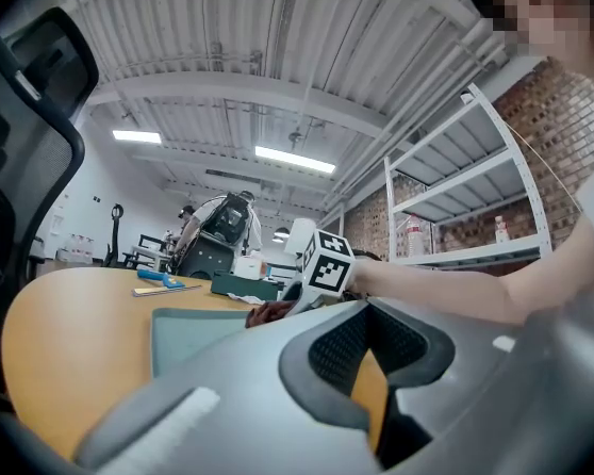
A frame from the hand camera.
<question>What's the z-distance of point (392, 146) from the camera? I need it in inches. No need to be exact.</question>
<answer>68 in</answer>
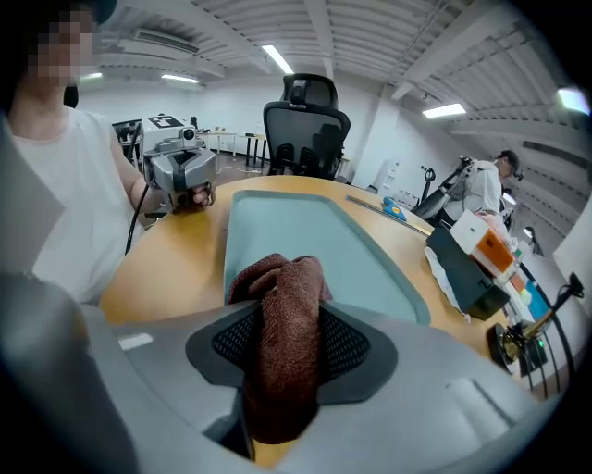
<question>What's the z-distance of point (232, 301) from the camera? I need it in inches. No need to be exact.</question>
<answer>4 in</answer>
